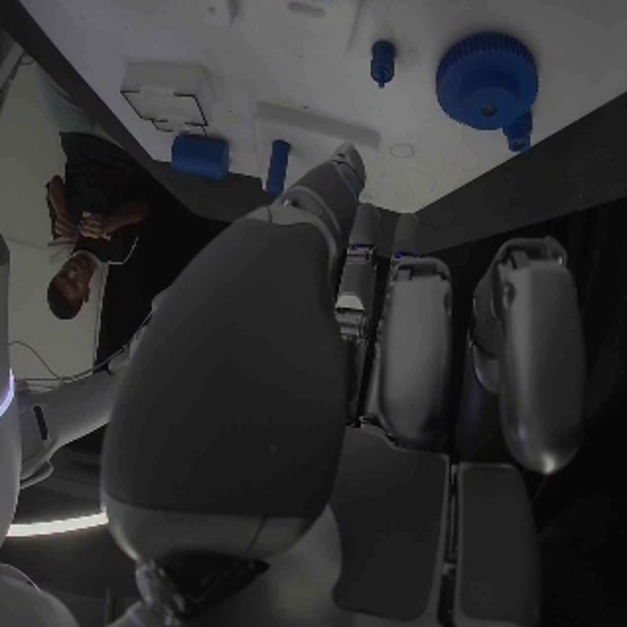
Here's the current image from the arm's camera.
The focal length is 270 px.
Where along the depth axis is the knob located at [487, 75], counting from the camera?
Looks like 9.8 centimetres.

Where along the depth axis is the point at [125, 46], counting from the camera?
Looks like 12.0 centimetres.

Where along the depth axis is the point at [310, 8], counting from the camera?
Looks like 9.3 centimetres.

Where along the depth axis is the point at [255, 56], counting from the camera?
Looks like 13.5 centimetres.

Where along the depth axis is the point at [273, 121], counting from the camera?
Looks like 18.7 centimetres.

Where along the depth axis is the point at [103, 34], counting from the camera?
Looks like 10.6 centimetres.

